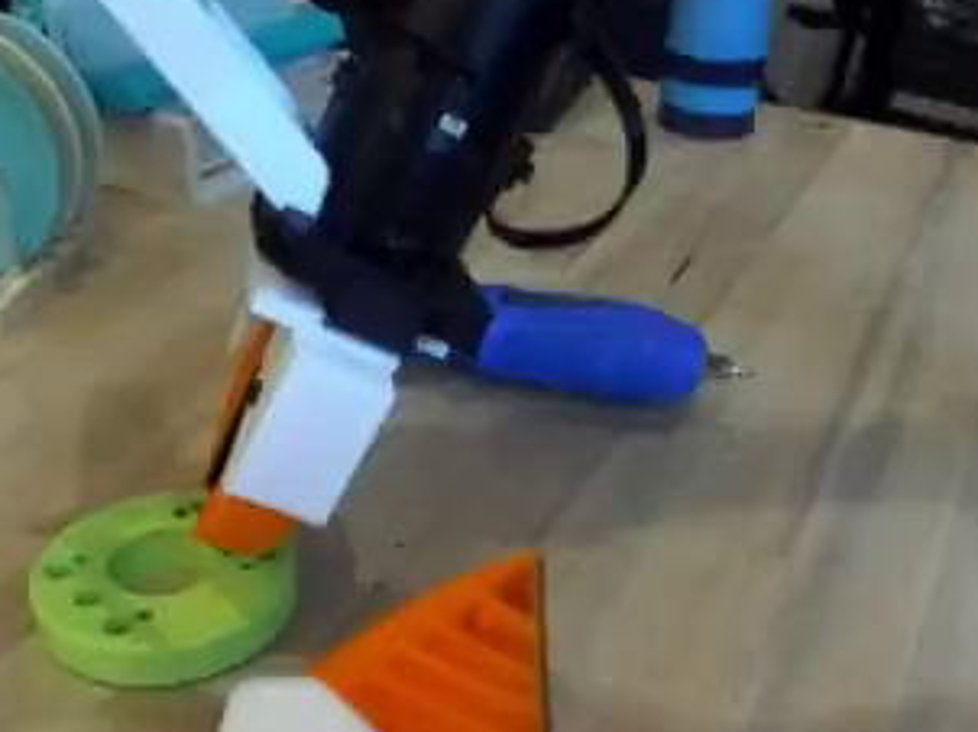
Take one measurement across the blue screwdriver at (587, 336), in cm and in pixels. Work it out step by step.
Real size ~ 4.4 cm
Opposite edges: (579, 394), (593, 298)
Size in pixels = sqrt((593 - 579)**2 + (394 - 298)**2) = 97 px
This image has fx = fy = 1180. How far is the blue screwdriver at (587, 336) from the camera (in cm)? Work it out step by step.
Distance = focal length * real size / size in pixels = 1180 * 4.4 / 97 = 53.5 cm
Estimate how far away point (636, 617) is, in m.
0.438
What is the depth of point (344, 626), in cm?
42.2
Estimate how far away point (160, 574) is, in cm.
43.0
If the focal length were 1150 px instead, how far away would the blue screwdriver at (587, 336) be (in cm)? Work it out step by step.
Distance = focal length * real size / size in pixels = 1150 * 4.4 / 97 = 52.2 cm
